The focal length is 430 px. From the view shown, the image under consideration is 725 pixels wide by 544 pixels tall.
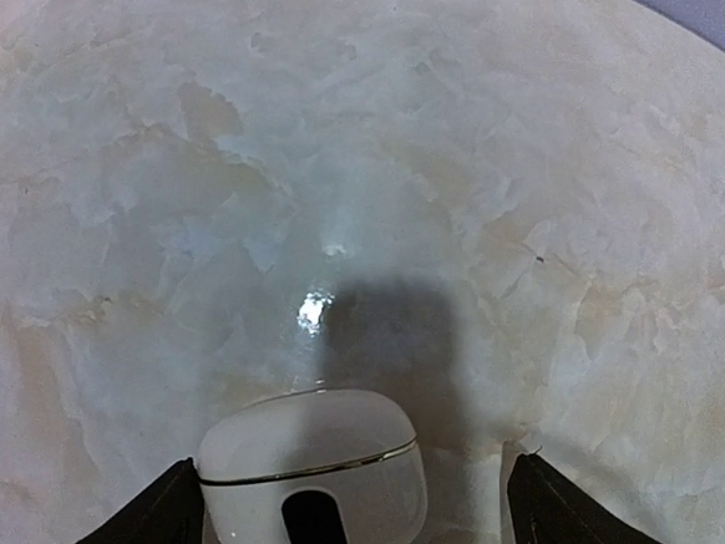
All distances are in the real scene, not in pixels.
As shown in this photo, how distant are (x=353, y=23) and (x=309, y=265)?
0.084m

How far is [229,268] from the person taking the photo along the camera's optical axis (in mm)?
113

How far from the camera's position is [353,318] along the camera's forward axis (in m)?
0.112

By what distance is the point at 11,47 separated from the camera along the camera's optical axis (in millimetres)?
123

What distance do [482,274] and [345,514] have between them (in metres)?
0.072

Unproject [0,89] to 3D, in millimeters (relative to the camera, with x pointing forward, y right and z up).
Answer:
(120, -150, 76)

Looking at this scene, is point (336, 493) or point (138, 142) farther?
point (138, 142)

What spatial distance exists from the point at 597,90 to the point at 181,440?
176 mm

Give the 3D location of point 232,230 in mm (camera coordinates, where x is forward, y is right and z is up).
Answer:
(114, -36, 11)

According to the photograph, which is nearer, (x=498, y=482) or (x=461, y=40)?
(x=498, y=482)

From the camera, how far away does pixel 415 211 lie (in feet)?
0.383

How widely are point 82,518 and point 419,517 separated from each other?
0.105 m

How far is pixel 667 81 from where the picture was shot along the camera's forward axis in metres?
0.130

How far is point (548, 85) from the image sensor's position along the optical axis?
125 millimetres

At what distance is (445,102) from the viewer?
0.402ft

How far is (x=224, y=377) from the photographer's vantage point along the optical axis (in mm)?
108

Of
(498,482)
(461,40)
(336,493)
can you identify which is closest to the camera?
(336,493)

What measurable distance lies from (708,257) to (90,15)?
0.256 meters

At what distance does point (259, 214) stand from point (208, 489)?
2.88 inches

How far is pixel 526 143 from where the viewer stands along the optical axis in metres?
0.121

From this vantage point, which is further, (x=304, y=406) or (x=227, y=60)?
(x=227, y=60)

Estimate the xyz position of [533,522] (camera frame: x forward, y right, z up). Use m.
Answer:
(0.080, 0.039, -0.057)

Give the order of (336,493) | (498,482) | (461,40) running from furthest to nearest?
(461,40), (498,482), (336,493)
